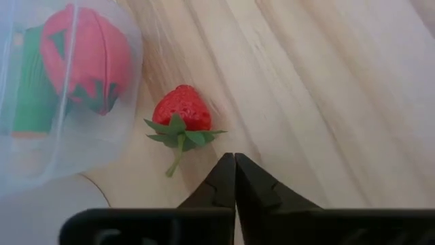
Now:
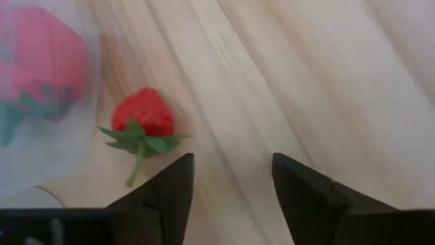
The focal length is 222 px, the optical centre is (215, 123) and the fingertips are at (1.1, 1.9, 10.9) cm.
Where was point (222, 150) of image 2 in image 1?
[255, 144]
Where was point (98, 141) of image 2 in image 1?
[137, 133]
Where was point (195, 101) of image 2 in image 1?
[230, 97]
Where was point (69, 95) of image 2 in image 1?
[115, 90]
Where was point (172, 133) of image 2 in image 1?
[209, 127]
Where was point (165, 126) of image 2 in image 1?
[203, 121]
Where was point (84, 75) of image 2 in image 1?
[127, 72]
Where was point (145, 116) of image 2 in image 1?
[185, 111]
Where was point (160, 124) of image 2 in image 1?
[199, 119]
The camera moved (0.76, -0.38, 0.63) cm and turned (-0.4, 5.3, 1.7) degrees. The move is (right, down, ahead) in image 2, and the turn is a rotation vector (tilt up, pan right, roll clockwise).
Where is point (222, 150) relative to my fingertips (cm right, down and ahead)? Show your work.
Same point in image 1: (255, 144)
Lens distortion: small
With the camera's turn undone = (255, 144) rotated by (0.4, -5.3, -1.7) degrees = (235, 141)
Disparity in x = 235 - 222 = 13 px
Pixels from centre = 235 - 215 = 20 px
Depth = (focal length * move right - pixels from centre * move ahead) / disparity = (222 * 0.76 - 20 * 0.63) / 13 = (168.72 - 12.6) / 13 = 156.12 / 13 = 12.0 cm
Right of the camera = (x - centre x) * depth / focal length = (222 - 215) * 12.0 / 222 = 0.4 cm
Down from the camera = (y - centre y) * depth / focal length = (150 - 123) * 12.0 / 222 = 1.5 cm
From the fingertips = (right, down, depth) - fingertips = (0.4, 1.5, 12.0) - (1.1, 1.9, 10.9) = (-0.7, -0.4, 1.1) cm
Would the fingertips close on that exact spot? maybe
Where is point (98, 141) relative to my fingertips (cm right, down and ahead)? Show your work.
Same point in image 1: (137, 133)
Lens distortion: small, but the point shifts too little to triangulate reliably
Estimated depth ~ 15.0 cm
Right of the camera = (x - centre x) * depth / focal length = (98 - 215) * 15.0 / 222 = -7.9 cm
Down from the camera = (y - centre y) * depth / focal length = (141 - 123) * 15.0 / 222 = 1.2 cm
From the fingertips = (right, down, depth) - fingertips = (-7.9, 1.2, 15.0) - (1.1, 1.9, 10.9) = (-9.0, -0.7, 4.1) cm
Would the fingertips close on that exact spot? no
